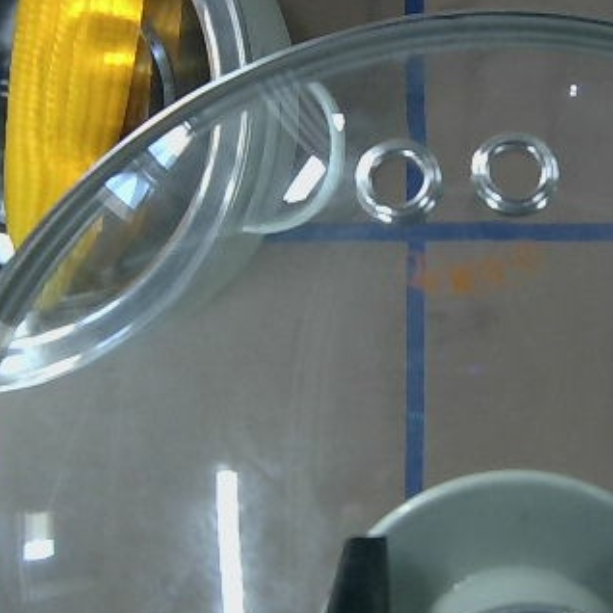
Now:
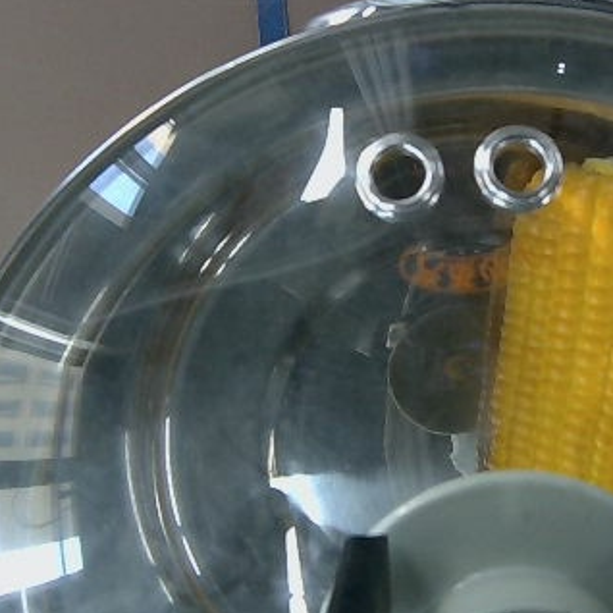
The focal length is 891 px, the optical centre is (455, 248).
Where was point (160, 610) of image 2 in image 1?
out of view
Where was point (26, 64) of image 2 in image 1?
out of view
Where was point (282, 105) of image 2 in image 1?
out of view
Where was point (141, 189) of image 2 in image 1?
out of view
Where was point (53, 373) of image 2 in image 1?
out of view
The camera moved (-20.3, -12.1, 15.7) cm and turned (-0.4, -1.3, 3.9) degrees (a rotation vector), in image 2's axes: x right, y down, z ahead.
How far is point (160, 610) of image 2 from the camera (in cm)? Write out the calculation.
Same point in image 1: out of view, so can't triangulate
Estimated depth ≈ 23.9 cm
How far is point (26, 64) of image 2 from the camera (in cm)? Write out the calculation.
Same point in image 1: out of view, so can't triangulate
Estimated depth ≈ 30.3 cm
